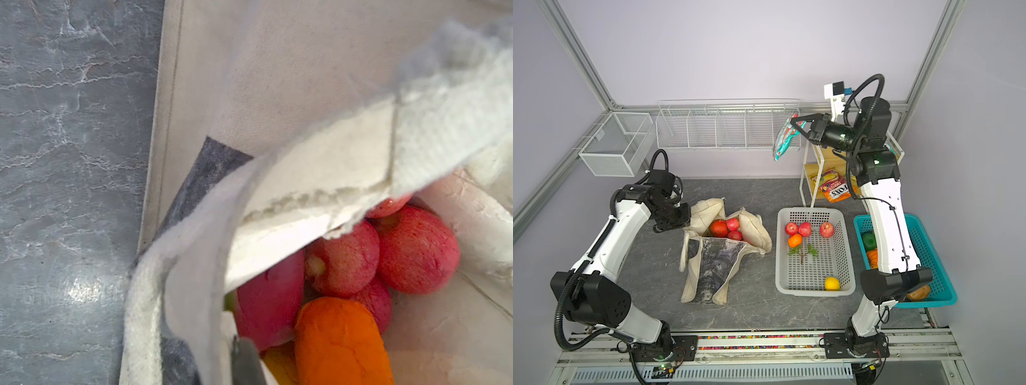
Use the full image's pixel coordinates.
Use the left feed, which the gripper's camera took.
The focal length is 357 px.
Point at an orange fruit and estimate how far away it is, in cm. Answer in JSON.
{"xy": [344, 360], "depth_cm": 21.3}
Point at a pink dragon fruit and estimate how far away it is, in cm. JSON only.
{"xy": [270, 306], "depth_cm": 22.1}
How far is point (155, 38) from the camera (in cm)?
26.2
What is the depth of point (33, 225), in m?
0.27
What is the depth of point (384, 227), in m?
0.27
